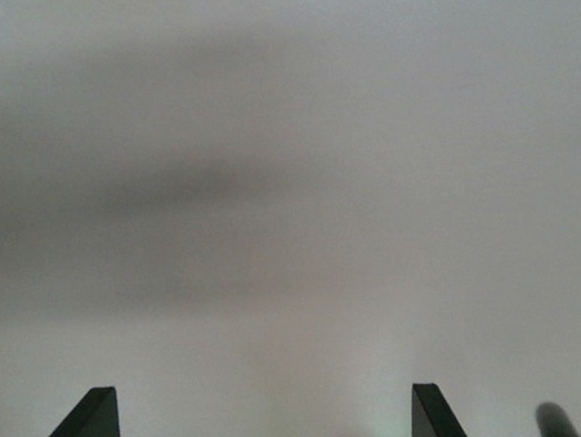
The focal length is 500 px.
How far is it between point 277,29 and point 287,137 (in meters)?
0.099

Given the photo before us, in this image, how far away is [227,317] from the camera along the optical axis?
0.571 m

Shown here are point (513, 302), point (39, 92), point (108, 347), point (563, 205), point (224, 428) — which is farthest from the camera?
point (224, 428)

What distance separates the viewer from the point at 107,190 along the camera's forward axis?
0.508 meters

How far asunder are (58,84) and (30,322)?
0.937 ft

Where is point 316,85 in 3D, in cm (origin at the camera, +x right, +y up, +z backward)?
(2.4, 12.3, -45.8)

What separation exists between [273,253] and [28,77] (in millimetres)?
290

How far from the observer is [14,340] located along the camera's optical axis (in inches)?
23.32

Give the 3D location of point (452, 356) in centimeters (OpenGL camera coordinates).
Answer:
(19.2, -16.3, -58.8)

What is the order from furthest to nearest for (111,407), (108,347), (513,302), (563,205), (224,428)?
(224,428) → (108,347) → (513,302) → (563,205) → (111,407)

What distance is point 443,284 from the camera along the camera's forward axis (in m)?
0.546

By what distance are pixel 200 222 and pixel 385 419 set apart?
1.151 feet

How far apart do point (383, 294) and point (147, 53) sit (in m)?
0.345

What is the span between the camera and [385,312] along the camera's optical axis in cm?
56.3

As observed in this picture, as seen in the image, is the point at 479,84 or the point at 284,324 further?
the point at 284,324

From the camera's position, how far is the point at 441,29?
0.435 metres

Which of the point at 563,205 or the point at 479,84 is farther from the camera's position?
the point at 563,205

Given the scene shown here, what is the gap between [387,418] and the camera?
0.634 meters

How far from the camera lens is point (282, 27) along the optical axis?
0.438 meters

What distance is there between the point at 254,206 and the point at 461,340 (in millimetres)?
291

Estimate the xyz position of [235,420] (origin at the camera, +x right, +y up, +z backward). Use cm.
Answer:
(-7.1, -25.9, -64.0)

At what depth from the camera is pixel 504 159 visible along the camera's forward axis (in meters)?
0.484

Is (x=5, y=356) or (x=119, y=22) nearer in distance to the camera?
(x=119, y=22)
